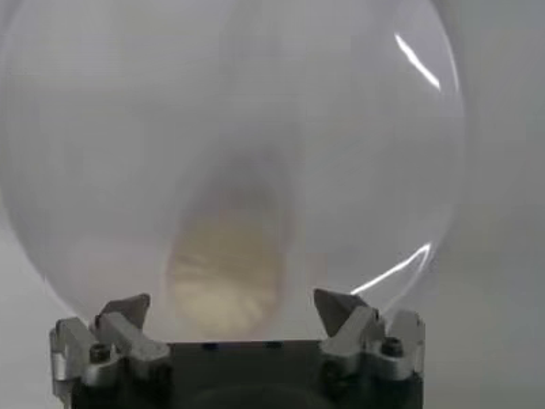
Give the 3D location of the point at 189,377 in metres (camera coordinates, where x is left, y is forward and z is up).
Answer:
(0.028, 0.147, -0.058)

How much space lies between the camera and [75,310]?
0.942ft

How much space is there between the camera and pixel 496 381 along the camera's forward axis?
39.1cm

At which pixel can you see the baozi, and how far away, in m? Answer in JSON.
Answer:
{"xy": [223, 271], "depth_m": 0.309}

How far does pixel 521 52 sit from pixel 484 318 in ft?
0.70

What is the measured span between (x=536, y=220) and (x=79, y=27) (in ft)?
1.24

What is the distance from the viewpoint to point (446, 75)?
33.5 centimetres

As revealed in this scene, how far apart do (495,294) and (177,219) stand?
26.6 cm

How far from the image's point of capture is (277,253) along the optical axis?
329 millimetres

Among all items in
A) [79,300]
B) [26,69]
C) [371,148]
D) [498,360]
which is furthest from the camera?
[498,360]

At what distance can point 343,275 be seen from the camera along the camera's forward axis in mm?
344

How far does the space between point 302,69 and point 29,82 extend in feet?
0.60

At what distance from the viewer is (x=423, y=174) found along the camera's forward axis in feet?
1.14

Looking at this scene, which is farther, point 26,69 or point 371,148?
point 371,148

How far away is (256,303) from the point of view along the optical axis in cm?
31.2

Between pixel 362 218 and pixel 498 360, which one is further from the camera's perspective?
pixel 498 360

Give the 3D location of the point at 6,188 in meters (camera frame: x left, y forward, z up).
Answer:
(0.170, 0.268, 0.010)

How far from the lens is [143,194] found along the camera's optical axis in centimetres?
30.3
